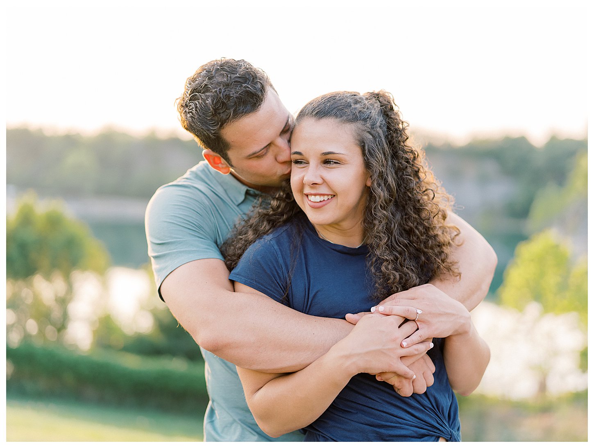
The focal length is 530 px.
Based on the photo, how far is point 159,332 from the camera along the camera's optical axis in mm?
10734

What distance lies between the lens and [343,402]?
2023mm

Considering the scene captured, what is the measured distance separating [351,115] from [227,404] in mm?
1305

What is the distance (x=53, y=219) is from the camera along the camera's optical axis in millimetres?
11203

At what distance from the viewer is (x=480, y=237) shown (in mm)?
2387

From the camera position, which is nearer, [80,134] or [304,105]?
[304,105]

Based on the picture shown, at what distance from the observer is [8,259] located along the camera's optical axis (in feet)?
36.1

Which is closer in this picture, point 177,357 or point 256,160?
point 256,160

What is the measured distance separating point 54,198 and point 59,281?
2144mm

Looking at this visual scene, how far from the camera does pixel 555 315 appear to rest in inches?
368

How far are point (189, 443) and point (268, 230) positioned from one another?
156 cm

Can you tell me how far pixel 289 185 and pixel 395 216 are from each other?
0.45 m

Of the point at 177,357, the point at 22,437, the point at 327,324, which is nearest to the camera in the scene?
the point at 327,324

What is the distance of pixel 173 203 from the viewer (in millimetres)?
2115

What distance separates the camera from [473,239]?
233 centimetres

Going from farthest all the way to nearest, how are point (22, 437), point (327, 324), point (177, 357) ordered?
point (177, 357), point (22, 437), point (327, 324)

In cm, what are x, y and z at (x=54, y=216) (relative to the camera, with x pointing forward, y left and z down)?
(1116, 506, -15)

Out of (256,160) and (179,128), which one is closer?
(256,160)

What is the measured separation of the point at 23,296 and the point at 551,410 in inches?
419

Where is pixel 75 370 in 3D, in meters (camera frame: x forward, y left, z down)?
(10.76, 4.45, 2.94)

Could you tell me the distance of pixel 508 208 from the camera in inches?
449

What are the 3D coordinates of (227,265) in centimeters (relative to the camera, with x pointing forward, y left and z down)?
(212, 27, 17)

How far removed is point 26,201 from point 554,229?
10933mm
